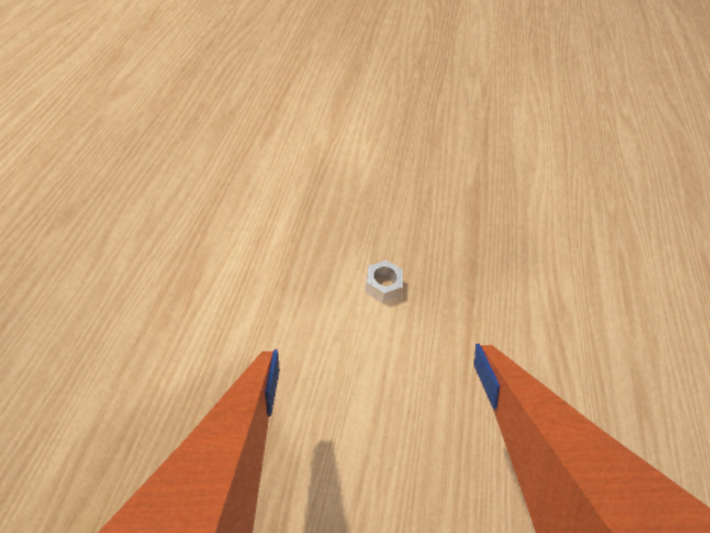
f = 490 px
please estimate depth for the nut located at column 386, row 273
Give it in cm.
22.9cm.
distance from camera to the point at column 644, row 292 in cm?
24.1cm.
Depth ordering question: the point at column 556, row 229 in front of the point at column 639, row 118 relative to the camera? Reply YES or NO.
YES.
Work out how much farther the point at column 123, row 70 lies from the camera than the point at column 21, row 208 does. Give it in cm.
7.2cm.
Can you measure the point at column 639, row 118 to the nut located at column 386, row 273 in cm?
22.4cm.
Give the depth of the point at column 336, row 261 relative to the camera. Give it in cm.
23.5cm.
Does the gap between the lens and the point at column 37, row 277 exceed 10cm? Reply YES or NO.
YES.
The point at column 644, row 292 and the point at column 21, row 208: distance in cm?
30.8cm.
